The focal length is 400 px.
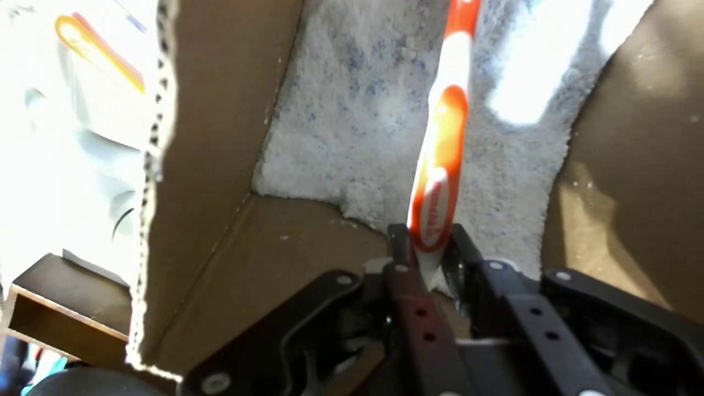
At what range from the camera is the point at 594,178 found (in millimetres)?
184

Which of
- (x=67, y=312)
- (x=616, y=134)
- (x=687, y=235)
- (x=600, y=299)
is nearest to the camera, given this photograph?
(x=600, y=299)

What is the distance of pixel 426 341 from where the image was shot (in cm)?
8.8

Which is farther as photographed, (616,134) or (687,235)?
(616,134)

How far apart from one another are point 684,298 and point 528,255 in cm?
8.0

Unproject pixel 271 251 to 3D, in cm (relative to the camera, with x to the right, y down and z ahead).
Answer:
(-3.6, 2.2, 17.3)

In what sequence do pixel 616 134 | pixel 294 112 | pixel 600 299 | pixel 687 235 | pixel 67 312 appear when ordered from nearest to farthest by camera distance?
pixel 600 299, pixel 687 235, pixel 616 134, pixel 294 112, pixel 67 312

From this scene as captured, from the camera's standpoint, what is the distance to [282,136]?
0.688 ft

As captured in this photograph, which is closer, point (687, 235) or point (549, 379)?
point (549, 379)

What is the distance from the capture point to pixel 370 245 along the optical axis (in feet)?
0.67

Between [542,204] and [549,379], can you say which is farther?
[542,204]

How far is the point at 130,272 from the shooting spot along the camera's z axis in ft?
1.35

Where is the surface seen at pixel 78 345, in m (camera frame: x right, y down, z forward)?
(-0.285, 0.149, 0.415)

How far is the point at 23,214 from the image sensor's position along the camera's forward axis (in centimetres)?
42.8

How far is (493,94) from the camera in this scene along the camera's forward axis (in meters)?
0.21

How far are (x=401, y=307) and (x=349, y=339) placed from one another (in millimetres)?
29

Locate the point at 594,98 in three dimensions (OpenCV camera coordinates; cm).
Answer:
(11.8, -5.1, 19.9)

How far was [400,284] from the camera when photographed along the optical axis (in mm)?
119

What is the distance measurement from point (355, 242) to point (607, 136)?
0.13m

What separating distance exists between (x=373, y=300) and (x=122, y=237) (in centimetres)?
35.3

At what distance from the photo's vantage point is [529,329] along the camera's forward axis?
0.300 feet

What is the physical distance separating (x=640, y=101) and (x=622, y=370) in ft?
0.39

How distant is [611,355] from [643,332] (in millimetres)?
16
